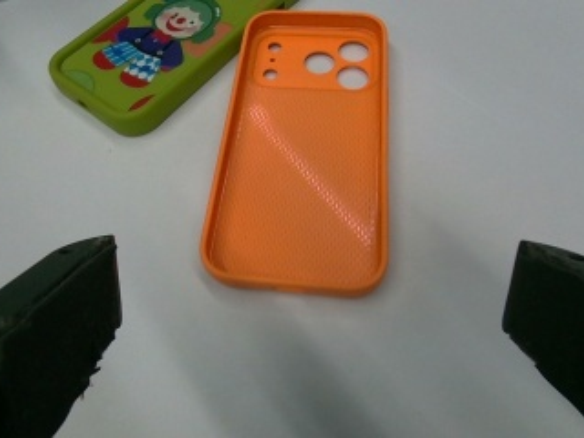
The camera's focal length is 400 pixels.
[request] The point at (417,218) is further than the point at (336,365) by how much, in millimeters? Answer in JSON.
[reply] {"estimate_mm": 27}
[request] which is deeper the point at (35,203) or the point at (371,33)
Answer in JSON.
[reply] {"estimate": "point at (371,33)"}
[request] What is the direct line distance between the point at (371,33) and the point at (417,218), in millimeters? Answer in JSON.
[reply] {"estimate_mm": 111}
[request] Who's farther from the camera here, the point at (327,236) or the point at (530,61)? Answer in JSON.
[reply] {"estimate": "point at (530,61)"}
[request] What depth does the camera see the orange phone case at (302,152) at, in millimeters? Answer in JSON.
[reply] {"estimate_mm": 189}
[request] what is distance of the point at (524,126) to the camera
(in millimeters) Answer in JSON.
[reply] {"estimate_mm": 194}
